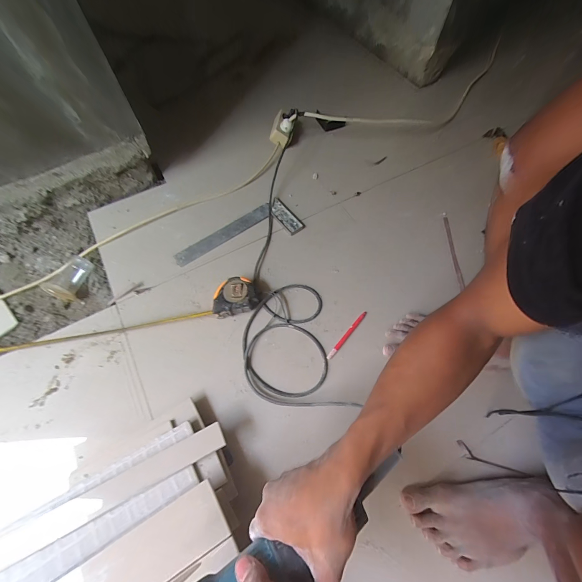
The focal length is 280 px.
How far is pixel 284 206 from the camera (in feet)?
2.386

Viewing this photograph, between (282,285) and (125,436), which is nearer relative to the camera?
(125,436)

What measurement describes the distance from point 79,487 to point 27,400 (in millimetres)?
216

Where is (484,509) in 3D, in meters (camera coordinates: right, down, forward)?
(0.289, 0.327, 0.418)

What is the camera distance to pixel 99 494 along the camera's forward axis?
0.431m

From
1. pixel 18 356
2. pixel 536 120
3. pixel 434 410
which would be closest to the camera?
pixel 536 120

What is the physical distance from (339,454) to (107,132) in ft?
2.435

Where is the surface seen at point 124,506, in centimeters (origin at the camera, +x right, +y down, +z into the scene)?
(-25.1, 32.5, 42.1)

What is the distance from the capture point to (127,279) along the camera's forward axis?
64.4 centimetres

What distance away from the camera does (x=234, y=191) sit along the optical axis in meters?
0.776

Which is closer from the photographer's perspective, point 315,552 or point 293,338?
point 315,552

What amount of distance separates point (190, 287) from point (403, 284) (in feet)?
1.605

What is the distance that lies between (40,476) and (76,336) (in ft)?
0.811

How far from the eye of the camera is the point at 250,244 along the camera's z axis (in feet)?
2.234

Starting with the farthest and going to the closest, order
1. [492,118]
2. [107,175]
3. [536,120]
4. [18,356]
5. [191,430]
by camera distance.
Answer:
1. [492,118]
2. [107,175]
3. [18,356]
4. [191,430]
5. [536,120]

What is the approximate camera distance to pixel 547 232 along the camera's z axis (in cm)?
22.3

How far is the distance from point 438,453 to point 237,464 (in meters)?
0.366

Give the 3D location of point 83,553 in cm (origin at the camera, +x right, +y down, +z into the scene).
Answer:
(-29.3, 37.1, 39.4)

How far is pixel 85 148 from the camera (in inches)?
23.90

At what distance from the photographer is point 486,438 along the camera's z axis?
51.6 cm

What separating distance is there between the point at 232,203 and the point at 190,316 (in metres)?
0.362

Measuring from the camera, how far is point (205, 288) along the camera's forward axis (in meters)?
0.642
